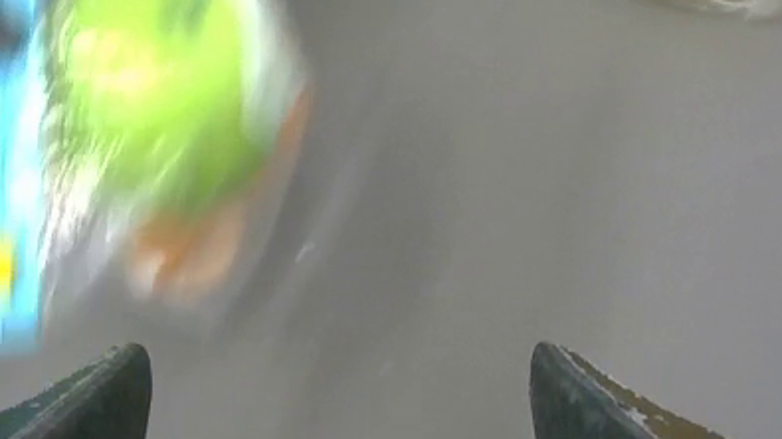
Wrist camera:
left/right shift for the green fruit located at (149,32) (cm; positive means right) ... -5
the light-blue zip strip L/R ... left
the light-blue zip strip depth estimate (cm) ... 19
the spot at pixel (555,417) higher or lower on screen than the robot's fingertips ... lower
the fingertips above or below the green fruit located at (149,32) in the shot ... below
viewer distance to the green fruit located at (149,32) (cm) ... 21
